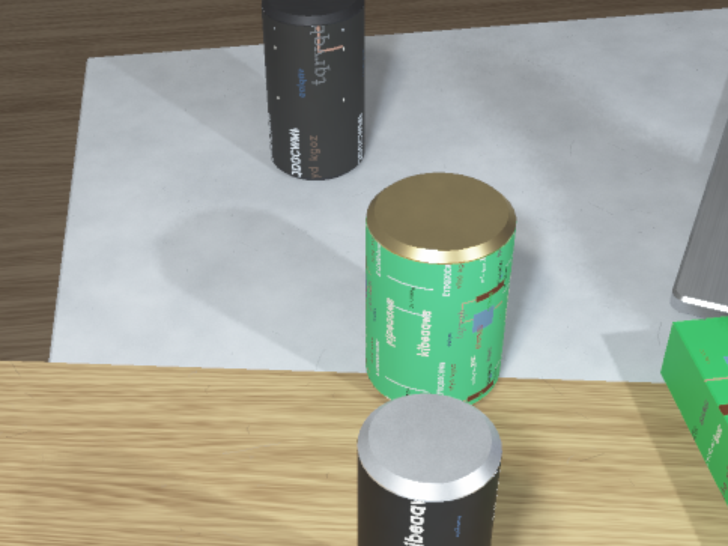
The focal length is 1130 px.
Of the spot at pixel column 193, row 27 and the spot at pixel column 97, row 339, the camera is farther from the spot at pixel column 193, row 27.
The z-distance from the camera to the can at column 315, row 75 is 72.9 cm.
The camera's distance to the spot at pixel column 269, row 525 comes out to 55.1 cm.
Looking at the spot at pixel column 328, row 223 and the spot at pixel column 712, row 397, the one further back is the spot at pixel column 328, row 223.
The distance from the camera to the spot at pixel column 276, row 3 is 72.1 cm.
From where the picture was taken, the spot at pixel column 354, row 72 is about 74.2 cm away.
